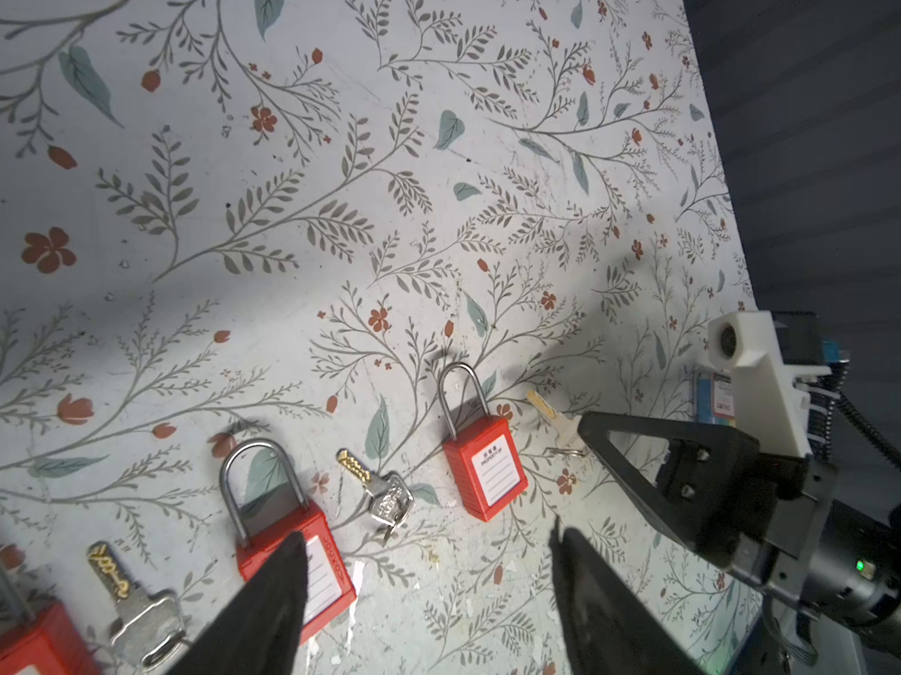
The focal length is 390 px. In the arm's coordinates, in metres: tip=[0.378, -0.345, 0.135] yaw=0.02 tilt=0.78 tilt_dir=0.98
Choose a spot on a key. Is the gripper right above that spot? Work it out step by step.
Key: pixel (149, 630)
Where the gripper would land: (310, 470)
Offset right in the image ~ -0.063 m
Offset up in the image ~ -0.053 m
Image right, in the arm's axes = (cos(yaw), sin(yaw)) = (cos(0.02), sin(0.02)) = (1.000, 0.020)
Image up, in the arm's axes = (-sin(yaw), cos(yaw)) = (-0.020, 1.000)
Move = offset right * image right + offset up * image up = -0.063 * (1.000, 0.020) + (-0.053) * (-0.020, 1.000) = (-0.062, -0.054) m
Target = tip + move = (0.378, -0.345) + (-0.062, -0.054) = (0.316, -0.399) m
Distance to move = sqrt((-0.062)**2 + (-0.054)**2) = 0.082 m
Lined up (within 0.02 m)? 0.082 >= 0.02, so no
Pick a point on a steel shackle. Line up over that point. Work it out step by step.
Steel shackle: pixel (3, 585)
Where the gripper would land: (310, 470)
Offset right in the image ~ -0.105 m
Offset up in the image ~ -0.024 m
Image right, in the arm's axes = (cos(yaw), sin(yaw)) = (cos(0.02), sin(0.02)) = (1.000, 0.020)
Image up, in the arm's axes = (-sin(yaw), cos(yaw)) = (-0.020, 1.000)
Move = offset right * image right + offset up * image up = -0.105 * (1.000, 0.020) + (-0.024) * (-0.020, 1.000) = (-0.105, -0.026) m
Target = tip + move = (0.378, -0.345) + (-0.105, -0.026) = (0.273, -0.371) m
Distance to move = sqrt((-0.105)**2 + (-0.026)**2) = 0.108 m
Lined up before the move (within 0.02 m)? 0.108 >= 0.02, so no
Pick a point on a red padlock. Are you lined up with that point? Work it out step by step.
Red padlock: pixel (482, 456)
Where the gripper would land: (310, 470)
Offset right in the image ~ 0.094 m
Offset up in the image ~ 0.002 m
Image right, in the arm's axes = (cos(yaw), sin(yaw)) = (cos(0.02), sin(0.02)) = (1.000, 0.020)
Image up, in the arm's axes = (-sin(yaw), cos(yaw)) = (-0.020, 1.000)
Move = offset right * image right + offset up * image up = 0.094 * (1.000, 0.020) + 0.002 * (-0.020, 1.000) = (0.094, 0.004) m
Target = tip + move = (0.378, -0.345) + (0.094, 0.004) = (0.472, -0.341) m
Distance to move = sqrt(0.094**2 + 0.004**2) = 0.094 m
Lined up (within 0.02 m)? 0.094 >= 0.02, so no
